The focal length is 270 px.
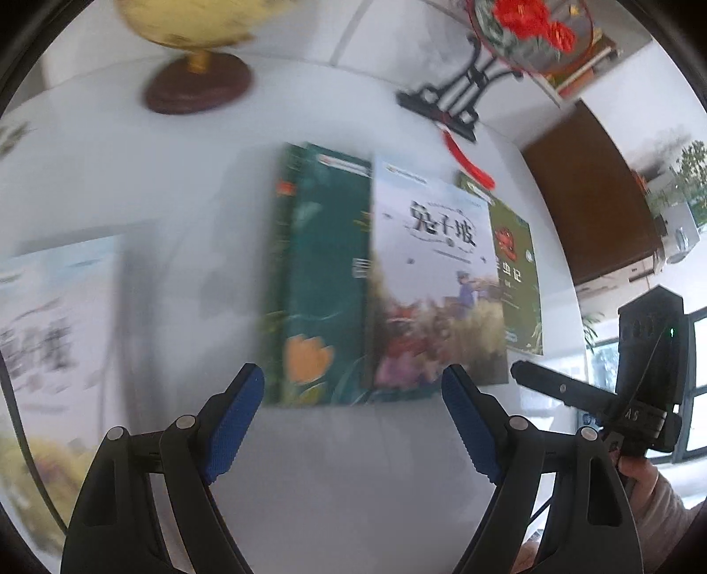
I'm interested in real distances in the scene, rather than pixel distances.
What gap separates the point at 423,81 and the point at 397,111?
124 millimetres

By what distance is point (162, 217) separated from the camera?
0.524 feet

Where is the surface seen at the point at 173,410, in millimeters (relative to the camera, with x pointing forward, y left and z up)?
(131, 110, -72)

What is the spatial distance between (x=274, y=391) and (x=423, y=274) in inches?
6.09

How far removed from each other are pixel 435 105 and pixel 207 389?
0.457 meters

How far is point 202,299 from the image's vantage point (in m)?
0.159

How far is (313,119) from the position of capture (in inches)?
9.73

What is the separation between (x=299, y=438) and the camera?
0.520ft

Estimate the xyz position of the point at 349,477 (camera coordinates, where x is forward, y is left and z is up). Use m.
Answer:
(0.162, 0.001, -0.131)

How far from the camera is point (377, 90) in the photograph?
0.319 metres

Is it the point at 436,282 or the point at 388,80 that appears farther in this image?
the point at 388,80

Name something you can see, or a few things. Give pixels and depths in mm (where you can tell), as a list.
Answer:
- globe (194, 27)
- black stand (454, 97): 314 mm
- dark green book (322, 283): 193 mm
- white desk (134, 184): 153 mm
- olive green book (517, 273): 311 mm

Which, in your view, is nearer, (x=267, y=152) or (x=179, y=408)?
(x=179, y=408)

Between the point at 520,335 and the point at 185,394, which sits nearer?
the point at 185,394

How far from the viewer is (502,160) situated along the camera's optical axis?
42.5 cm

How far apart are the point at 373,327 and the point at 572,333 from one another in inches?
16.70

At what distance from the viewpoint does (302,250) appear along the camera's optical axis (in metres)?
0.193

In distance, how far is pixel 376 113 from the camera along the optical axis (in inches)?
11.62
